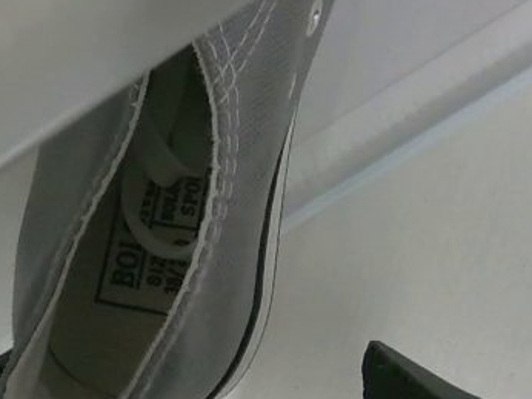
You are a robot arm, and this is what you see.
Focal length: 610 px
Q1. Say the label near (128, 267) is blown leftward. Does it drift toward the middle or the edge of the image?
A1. The edge.

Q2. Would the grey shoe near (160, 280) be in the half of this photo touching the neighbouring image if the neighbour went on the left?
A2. Yes.

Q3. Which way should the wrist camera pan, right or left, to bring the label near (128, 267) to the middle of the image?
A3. Left.

